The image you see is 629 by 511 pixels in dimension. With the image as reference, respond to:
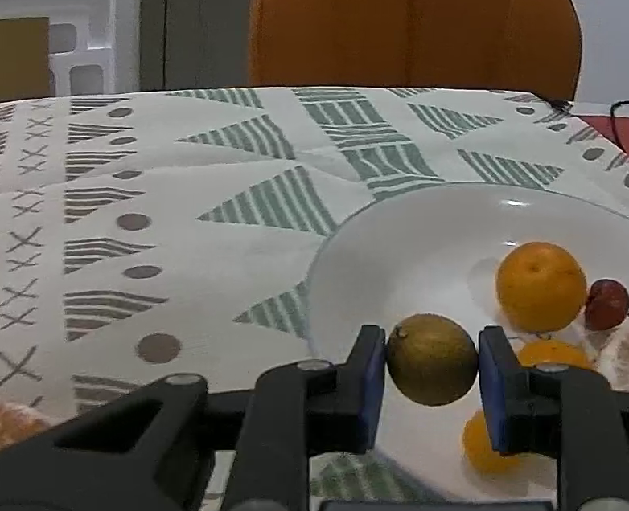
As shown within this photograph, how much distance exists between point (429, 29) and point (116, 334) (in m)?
0.64

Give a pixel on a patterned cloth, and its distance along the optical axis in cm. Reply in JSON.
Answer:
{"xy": [38, 224], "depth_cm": 30.7}

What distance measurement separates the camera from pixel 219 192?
344mm

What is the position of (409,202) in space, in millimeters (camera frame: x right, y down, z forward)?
(46, -26, 290)

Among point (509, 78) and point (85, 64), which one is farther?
point (85, 64)

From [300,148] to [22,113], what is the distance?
0.721ft

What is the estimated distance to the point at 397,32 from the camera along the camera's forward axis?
2.390 feet

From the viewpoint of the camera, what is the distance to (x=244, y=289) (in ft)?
0.92

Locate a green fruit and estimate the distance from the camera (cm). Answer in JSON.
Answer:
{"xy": [432, 359], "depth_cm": 13.1}

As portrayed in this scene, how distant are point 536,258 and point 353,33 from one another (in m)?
0.51

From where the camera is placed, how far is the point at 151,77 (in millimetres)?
1605

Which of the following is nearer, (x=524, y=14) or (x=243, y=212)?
(x=243, y=212)

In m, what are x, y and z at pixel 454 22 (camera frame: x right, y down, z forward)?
(0.180, -0.313, 0.743)

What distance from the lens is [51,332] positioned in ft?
0.79

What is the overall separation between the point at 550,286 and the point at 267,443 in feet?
0.67

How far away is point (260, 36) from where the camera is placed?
60.2 cm

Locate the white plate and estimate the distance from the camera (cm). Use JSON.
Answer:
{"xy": [377, 256], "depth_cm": 27.1}

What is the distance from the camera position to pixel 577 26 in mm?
730

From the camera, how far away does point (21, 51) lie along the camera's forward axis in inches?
55.48

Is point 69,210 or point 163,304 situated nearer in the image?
point 163,304
